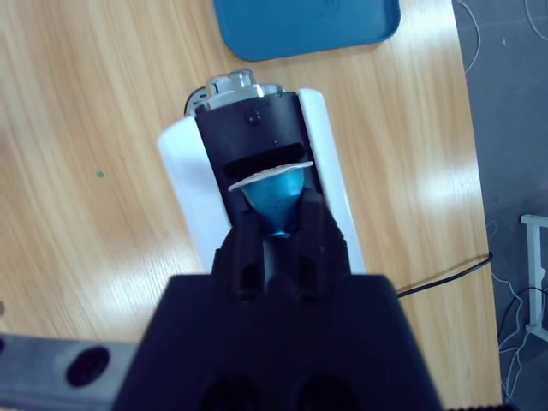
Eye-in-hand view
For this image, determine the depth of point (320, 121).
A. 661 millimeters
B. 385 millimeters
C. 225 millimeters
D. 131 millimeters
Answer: D
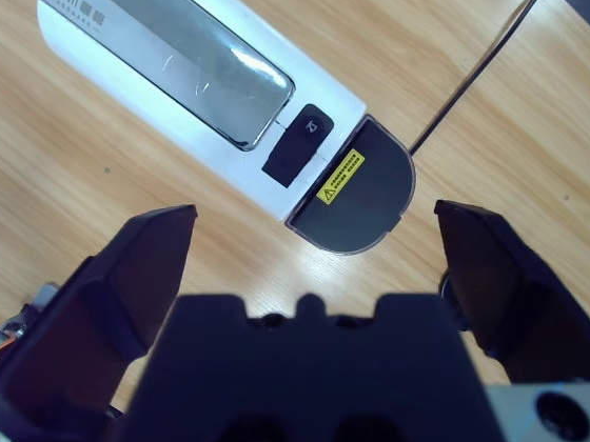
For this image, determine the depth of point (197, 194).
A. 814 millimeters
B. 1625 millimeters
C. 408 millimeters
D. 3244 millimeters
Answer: C
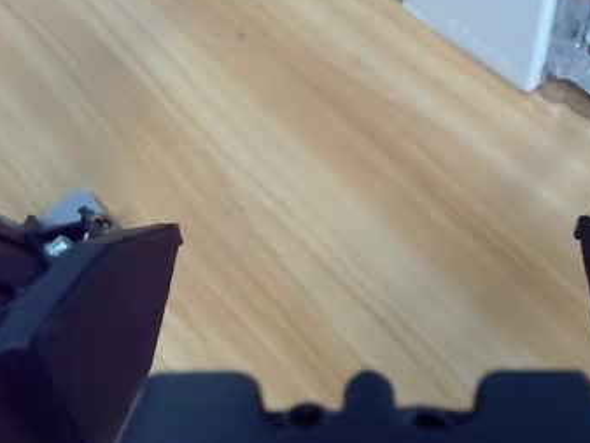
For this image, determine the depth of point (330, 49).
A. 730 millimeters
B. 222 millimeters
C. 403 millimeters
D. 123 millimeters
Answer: C
